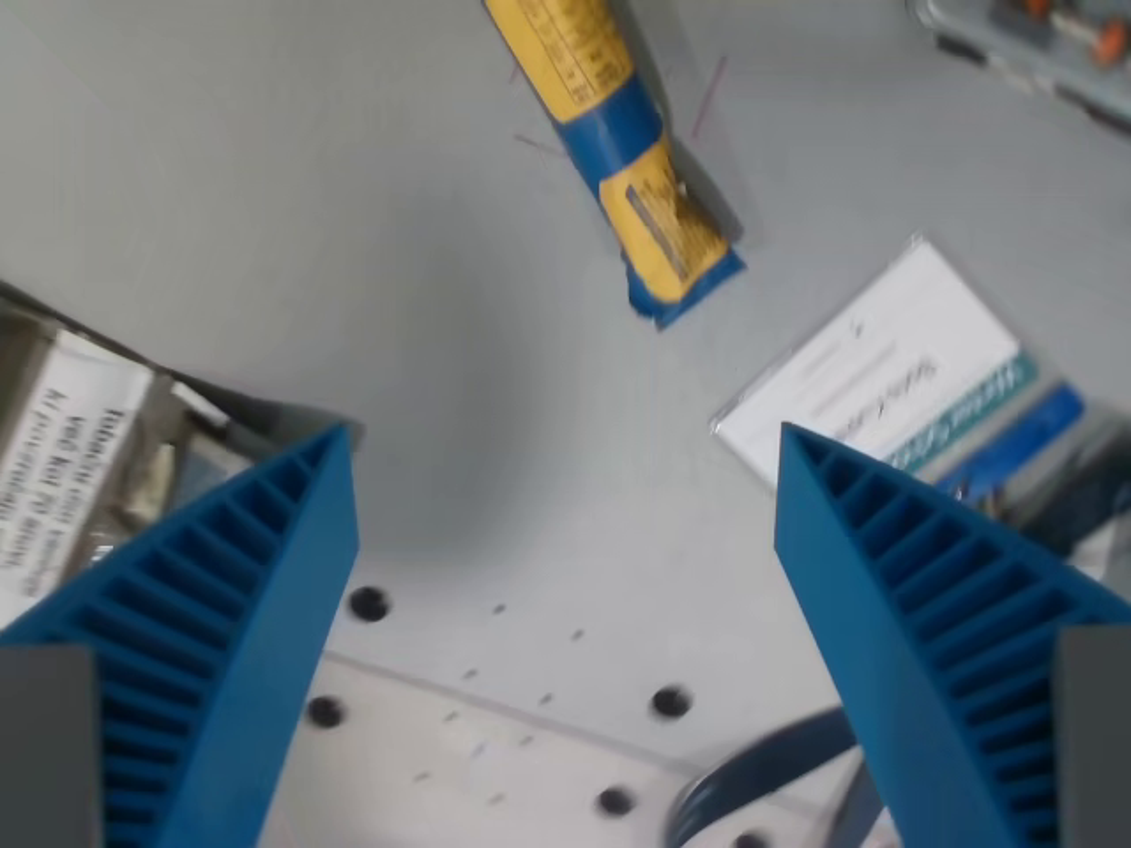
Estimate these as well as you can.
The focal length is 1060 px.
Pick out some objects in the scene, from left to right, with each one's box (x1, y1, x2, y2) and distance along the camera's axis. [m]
- white card: [0, 330, 154, 625]; 0.411 m
- yellow blue tube: [484, 0, 744, 329]; 0.331 m
- dark blue strap: [664, 708, 857, 848]; 0.478 m
- white card: [714, 242, 1023, 488]; 0.404 m

